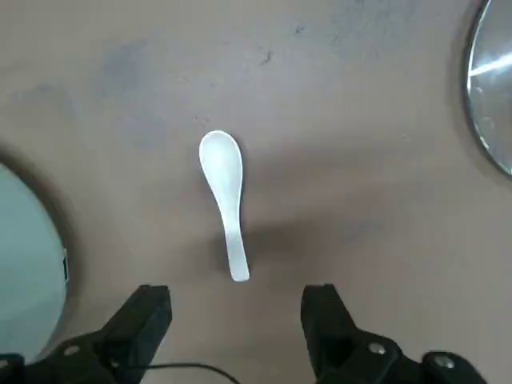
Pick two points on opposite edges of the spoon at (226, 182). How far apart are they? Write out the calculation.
Actual size ≈ 14.1 cm
Edge pixels: (213, 130), (249, 273)
Size in the image = sqrt((249 - 213)^2 + (273 - 130)^2) = 147 px
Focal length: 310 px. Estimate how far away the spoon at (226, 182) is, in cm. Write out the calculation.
Depth = focal length * actual size / size in the image = 310 * 14.1 / 147 = 29.7 cm
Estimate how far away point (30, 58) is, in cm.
26.3
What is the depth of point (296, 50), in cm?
26.1
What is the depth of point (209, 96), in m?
0.269
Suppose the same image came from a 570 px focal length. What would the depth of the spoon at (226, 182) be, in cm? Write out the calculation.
Depth = focal length * actual size / size in the image = 570 * 14.1 / 147 = 54.7 cm
